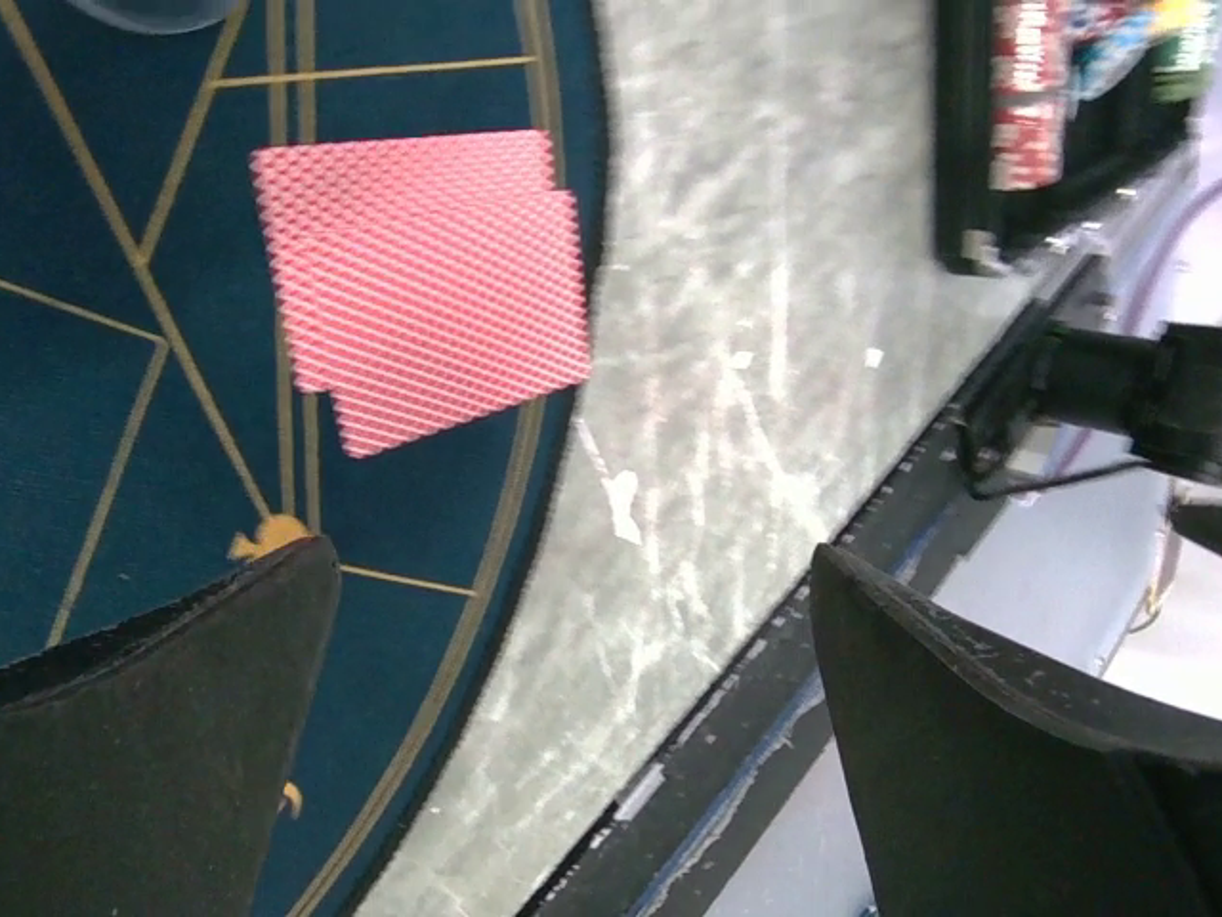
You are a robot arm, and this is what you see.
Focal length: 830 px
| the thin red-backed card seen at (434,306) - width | 66 mm |
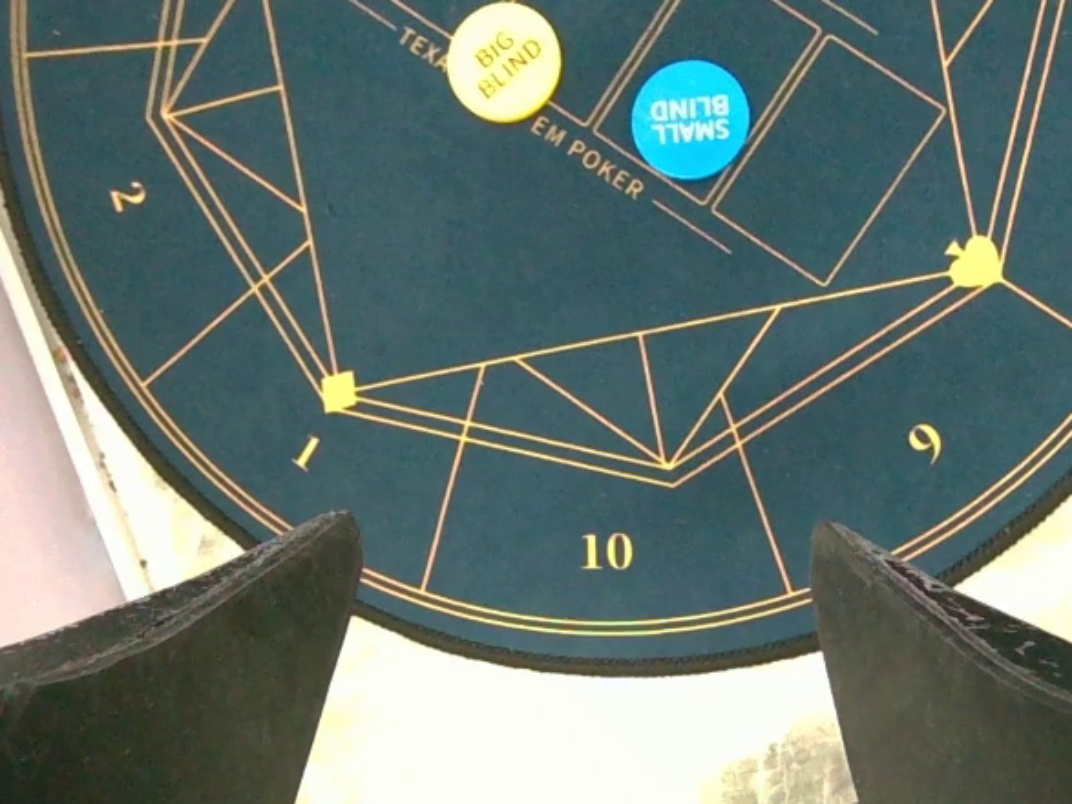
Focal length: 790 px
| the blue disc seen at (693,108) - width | 51 mm |
